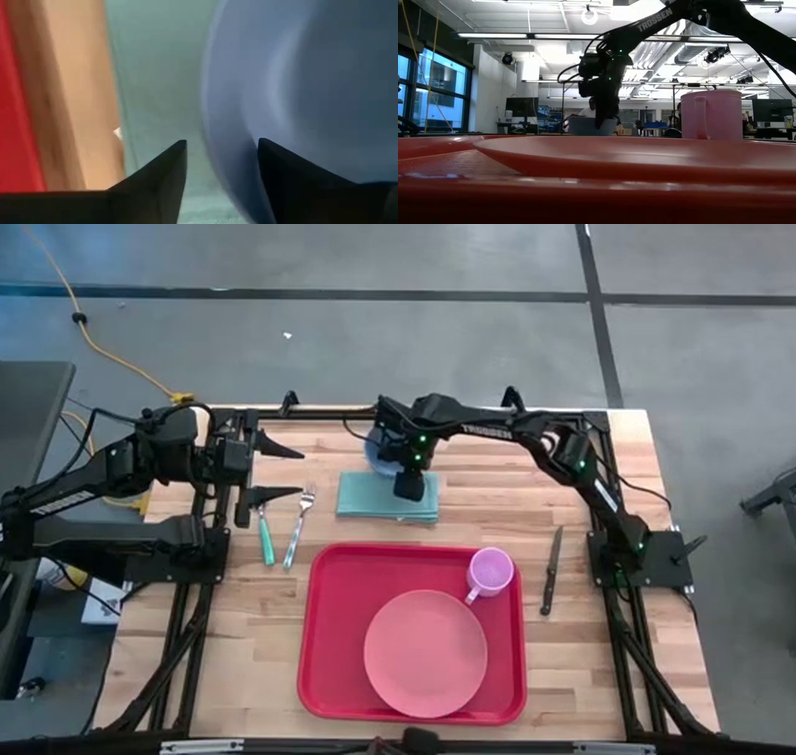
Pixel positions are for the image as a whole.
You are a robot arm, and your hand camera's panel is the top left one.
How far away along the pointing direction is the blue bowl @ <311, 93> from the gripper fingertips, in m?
0.02 meters
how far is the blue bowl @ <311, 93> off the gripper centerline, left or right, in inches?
2 inches to the right
